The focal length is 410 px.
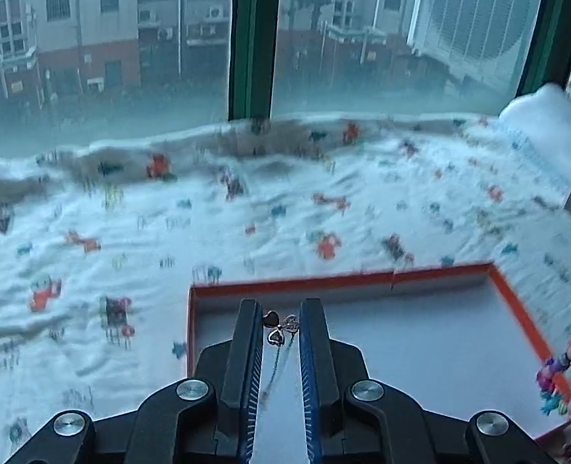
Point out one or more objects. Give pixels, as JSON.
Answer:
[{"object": "orange-rimmed shallow box", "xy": [516, 294]}, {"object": "thin silver necklace", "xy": [281, 330]}]

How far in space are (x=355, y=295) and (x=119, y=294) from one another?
21.6 cm

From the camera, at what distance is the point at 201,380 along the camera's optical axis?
0.079 m

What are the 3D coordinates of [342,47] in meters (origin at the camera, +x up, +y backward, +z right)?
(0.261, -0.534, 0.082)

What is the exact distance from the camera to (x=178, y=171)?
49.3 centimetres

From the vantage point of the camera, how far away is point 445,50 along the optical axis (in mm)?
606

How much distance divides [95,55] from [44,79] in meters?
0.071

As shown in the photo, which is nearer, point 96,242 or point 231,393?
point 231,393

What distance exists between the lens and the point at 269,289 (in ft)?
1.153

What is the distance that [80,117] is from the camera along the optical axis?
18.00 inches

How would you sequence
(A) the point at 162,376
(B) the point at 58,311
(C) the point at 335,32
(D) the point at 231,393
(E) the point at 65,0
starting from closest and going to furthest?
1. (D) the point at 231,393
2. (A) the point at 162,376
3. (B) the point at 58,311
4. (E) the point at 65,0
5. (C) the point at 335,32

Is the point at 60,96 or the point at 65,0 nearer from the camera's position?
the point at 65,0

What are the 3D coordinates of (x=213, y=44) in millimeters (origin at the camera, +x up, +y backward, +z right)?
(233, -466, -91)

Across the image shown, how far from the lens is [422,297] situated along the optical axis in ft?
1.256

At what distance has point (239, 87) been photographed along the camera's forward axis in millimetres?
496

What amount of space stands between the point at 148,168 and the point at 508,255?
1.484ft

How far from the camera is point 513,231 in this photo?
1.555ft

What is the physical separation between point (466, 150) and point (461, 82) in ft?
0.501
